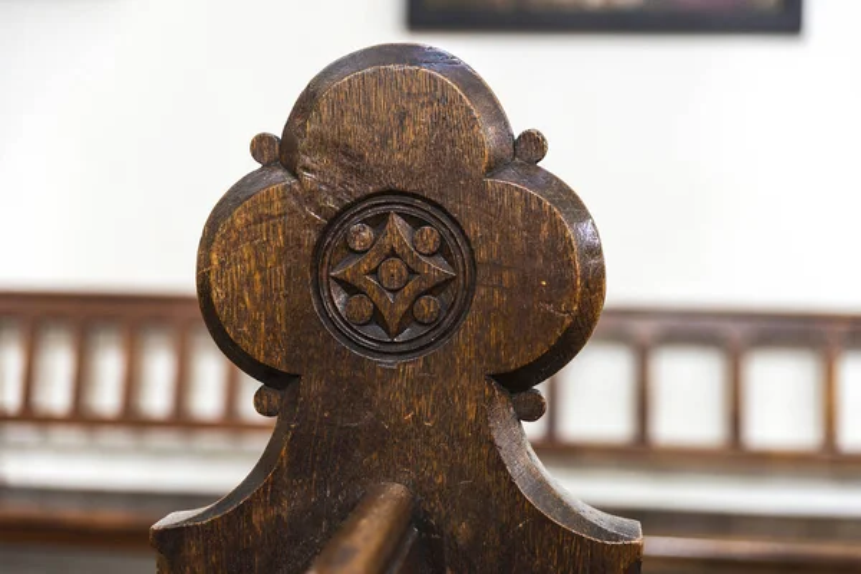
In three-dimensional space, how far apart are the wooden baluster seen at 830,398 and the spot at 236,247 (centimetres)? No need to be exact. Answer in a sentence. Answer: In the real scene, the wooden baluster seen at 830,398 and the spot at 236,247 are separated by 164 centimetres, point to point.
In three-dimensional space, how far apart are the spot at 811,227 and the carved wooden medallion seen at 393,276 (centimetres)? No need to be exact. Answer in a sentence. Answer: In the real scene, the spot at 811,227 and the carved wooden medallion seen at 393,276 are separated by 166 centimetres, point to point.
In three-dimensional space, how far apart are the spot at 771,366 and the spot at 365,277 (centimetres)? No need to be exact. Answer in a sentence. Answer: In the real scene, the spot at 771,366 and the spot at 365,277 are separated by 163 centimetres, point to point.
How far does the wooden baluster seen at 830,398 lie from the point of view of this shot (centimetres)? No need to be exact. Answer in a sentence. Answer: Measured from the camera, the wooden baluster seen at 830,398 is 223 centimetres away.
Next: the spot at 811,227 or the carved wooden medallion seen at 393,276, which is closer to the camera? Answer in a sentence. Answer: Of the spot at 811,227 and the carved wooden medallion seen at 393,276, the camera is closer to the carved wooden medallion seen at 393,276.
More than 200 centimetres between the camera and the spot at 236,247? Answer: nope
